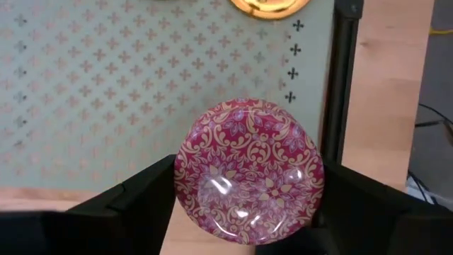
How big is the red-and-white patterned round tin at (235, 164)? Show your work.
Real size ≈ 5.9 cm
Edges: (184, 140), (318, 204)
Apparent size = √((318 - 184)² + (204 - 140)²) = 148 px
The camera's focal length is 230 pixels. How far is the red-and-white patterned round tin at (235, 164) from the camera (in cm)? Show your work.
Distance = focal length × real size / apparent size = 230 × 5.9 / 148 = 9.2 cm
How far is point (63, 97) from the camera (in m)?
0.148
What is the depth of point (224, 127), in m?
0.086
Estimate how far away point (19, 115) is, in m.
0.147
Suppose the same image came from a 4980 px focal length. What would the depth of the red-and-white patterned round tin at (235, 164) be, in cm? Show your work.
Distance = focal length × real size / apparent size = 4980 × 5.9 / 148 = 198.5 cm
